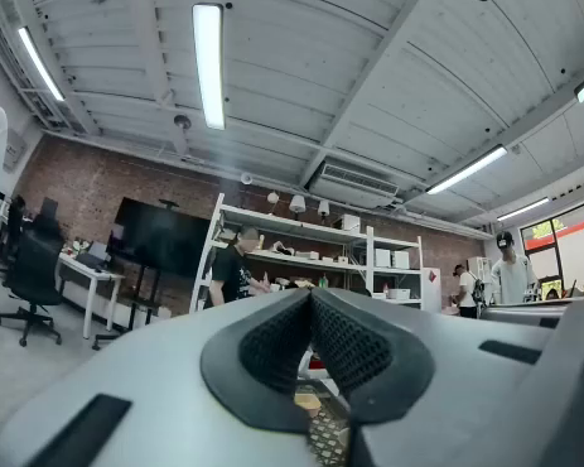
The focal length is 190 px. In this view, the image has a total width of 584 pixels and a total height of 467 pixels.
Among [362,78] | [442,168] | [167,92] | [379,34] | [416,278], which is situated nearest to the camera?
[379,34]

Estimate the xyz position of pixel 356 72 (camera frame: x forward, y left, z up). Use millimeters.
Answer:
(1236, -559, 1400)

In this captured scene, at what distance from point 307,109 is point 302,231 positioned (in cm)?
151.6

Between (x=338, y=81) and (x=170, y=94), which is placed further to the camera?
(x=170, y=94)

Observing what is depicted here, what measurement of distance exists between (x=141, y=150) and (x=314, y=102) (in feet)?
9.279

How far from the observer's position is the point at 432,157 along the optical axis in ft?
6.779

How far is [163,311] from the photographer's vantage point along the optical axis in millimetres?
2246

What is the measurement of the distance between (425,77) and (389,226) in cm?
267.5

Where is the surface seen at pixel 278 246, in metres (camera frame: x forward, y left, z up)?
(2.339, 0.170, -0.163)

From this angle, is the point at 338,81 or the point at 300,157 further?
the point at 300,157

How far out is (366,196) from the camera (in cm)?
280.1

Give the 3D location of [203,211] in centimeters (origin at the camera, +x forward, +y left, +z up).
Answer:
(264.2, 128.6, 29.0)

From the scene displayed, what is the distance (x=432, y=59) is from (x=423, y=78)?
0.688 ft

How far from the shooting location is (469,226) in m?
3.956

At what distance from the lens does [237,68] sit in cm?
135.0

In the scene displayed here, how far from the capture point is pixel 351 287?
286.7 cm

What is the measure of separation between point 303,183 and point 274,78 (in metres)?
1.691

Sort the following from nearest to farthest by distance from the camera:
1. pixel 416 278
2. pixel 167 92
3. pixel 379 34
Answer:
pixel 379 34
pixel 167 92
pixel 416 278

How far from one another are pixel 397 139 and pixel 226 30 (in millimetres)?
2170

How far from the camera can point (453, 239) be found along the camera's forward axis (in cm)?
379.9

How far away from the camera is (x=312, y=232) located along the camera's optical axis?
2.533 m

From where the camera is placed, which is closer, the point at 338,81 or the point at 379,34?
the point at 379,34

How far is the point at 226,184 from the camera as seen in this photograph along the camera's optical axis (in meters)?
2.807
